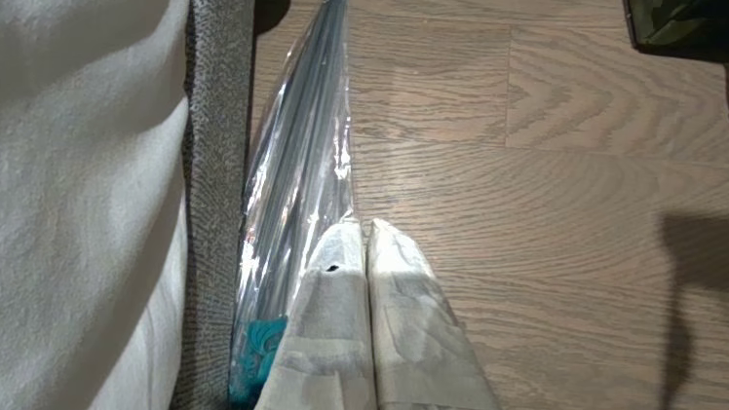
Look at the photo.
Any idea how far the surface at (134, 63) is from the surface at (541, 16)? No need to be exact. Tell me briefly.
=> ~567 mm
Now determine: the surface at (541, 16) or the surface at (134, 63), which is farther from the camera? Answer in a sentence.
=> That's the surface at (541, 16).
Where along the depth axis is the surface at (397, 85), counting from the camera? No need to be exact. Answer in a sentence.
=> The depth is 689 mm.
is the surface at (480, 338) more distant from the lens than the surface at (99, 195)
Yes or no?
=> yes
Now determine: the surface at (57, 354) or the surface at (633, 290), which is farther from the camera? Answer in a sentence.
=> The surface at (633, 290) is further away.
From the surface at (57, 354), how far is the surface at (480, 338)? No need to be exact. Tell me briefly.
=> Somewhere around 524 mm.
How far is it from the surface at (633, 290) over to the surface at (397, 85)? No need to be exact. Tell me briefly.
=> Approximately 322 mm.
